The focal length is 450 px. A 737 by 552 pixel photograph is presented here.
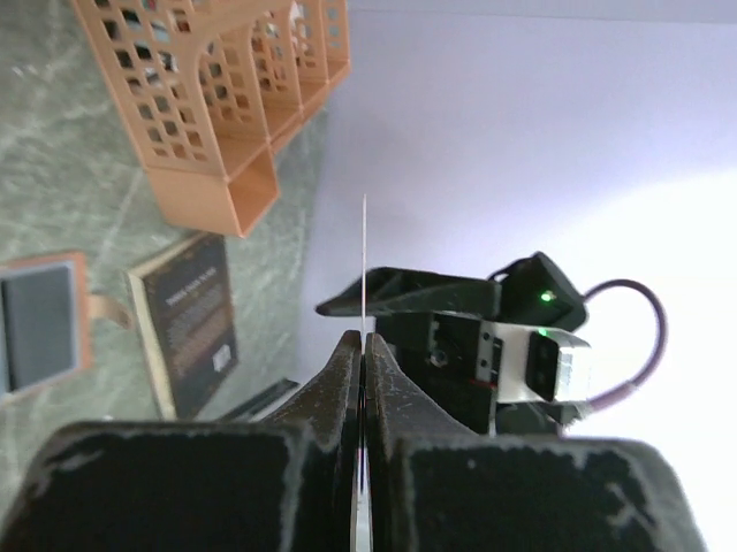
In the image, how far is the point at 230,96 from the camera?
1.405 ft

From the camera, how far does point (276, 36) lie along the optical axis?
458mm

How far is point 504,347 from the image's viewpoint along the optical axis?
32.7cm

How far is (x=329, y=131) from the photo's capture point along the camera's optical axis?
0.84m

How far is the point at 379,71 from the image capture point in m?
0.81

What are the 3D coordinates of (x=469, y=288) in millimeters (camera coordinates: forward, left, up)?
(304, -69, -6)

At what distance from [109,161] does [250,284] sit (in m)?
0.29

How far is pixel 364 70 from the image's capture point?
2.670ft

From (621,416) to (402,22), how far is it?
766 millimetres

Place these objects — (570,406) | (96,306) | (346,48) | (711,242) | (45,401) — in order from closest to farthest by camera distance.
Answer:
(570,406) < (45,401) < (96,306) < (346,48) < (711,242)

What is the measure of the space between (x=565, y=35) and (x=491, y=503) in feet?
2.81

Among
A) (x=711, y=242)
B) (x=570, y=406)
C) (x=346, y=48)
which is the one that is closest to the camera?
(x=570, y=406)

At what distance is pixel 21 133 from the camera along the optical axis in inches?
12.07

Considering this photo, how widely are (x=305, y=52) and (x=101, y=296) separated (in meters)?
0.36

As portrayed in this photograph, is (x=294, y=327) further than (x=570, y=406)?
Yes

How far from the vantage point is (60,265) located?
344 millimetres

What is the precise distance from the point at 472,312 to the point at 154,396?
1.211ft

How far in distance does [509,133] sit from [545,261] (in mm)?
444

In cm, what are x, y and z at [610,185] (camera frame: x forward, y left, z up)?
(71.2, -38.8, 14.9)

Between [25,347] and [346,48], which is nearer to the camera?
[25,347]

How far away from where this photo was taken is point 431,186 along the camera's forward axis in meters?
0.79

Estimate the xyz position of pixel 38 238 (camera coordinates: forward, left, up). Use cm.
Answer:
(33.2, 24.5, 3.0)
